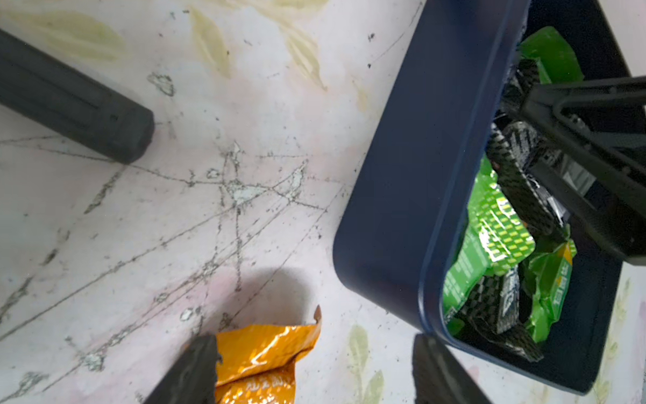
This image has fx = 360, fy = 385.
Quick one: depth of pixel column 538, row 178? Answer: roughly 21.9 cm
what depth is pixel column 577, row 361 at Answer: roughly 24.9 cm
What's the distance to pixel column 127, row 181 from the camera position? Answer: roughly 12.3 cm
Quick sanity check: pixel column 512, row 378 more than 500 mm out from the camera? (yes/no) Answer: no
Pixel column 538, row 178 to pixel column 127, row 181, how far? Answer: roughly 21.8 cm
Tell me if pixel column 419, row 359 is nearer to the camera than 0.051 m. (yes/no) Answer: no
